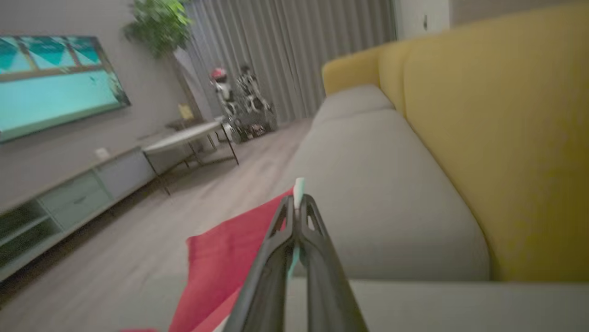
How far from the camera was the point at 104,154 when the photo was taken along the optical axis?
200.3cm

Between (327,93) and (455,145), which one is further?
(327,93)

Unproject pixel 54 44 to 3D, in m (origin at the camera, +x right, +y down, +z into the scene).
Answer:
(-2.089, -1.212, 1.830)

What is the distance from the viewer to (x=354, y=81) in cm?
247.9

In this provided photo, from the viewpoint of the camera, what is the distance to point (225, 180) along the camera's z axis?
2.059 m

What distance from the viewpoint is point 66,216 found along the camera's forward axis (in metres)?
1.607

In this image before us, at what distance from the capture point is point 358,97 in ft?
6.146

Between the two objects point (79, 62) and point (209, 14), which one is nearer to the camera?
point (79, 62)

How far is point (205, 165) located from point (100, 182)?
1020mm

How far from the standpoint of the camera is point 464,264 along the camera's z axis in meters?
0.443

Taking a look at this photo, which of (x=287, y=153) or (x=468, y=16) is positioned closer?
(x=468, y=16)

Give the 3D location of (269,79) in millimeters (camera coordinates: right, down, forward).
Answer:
(-392, -1621, 3490)

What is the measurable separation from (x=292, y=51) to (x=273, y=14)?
0.536 metres

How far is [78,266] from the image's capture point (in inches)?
56.26

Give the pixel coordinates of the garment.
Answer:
(220, 263)

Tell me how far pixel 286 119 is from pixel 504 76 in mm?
3515

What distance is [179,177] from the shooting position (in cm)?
260.0

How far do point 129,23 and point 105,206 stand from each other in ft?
7.285
